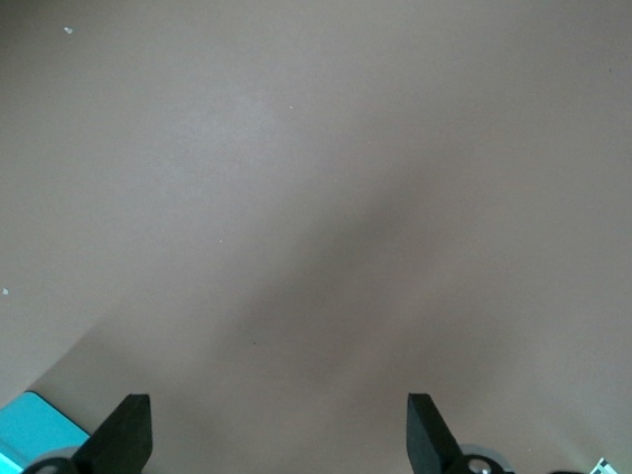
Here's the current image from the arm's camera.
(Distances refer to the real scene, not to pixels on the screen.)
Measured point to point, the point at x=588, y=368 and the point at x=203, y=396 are 49.2 cm apart.
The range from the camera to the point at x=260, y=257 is 48.9 cm.
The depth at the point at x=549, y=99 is 50.8 cm.
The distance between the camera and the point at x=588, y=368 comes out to 56.8 cm.
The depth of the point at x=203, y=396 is 50.5 cm.
